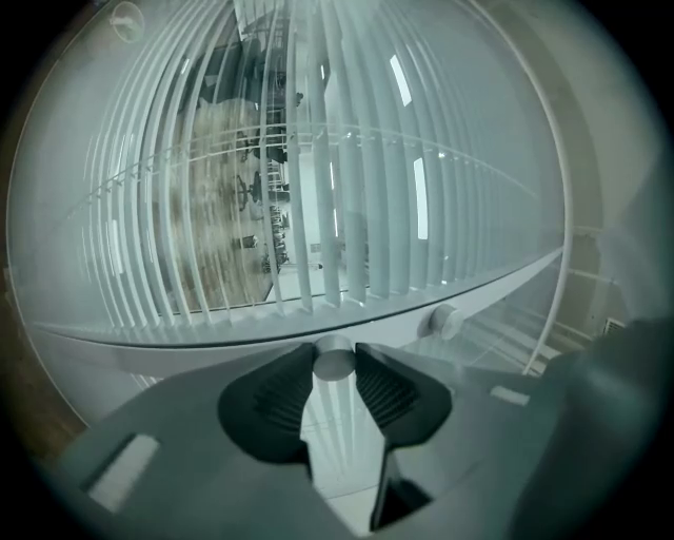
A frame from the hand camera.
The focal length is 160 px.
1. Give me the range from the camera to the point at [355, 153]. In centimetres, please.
Looks like 11.2 cm.
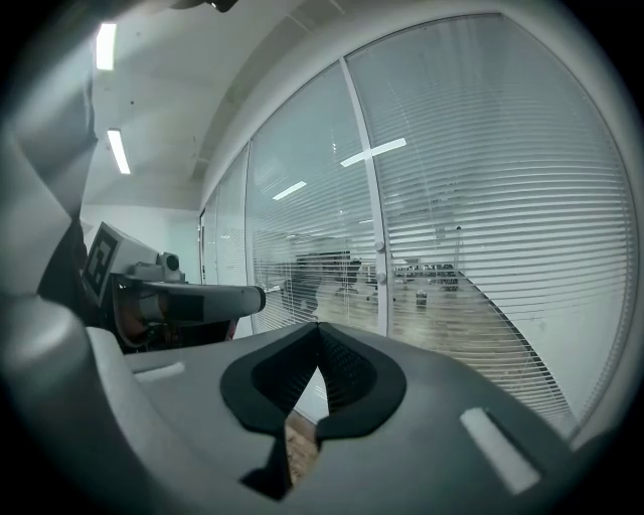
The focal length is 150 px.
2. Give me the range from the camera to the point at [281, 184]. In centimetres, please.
Looks like 65.6 cm.
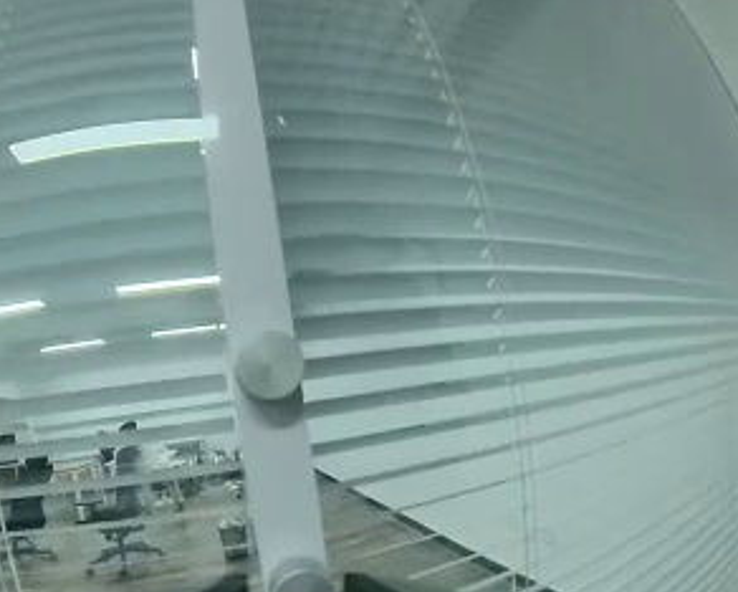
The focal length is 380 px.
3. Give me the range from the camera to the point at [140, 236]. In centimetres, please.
Looks like 17.9 cm.
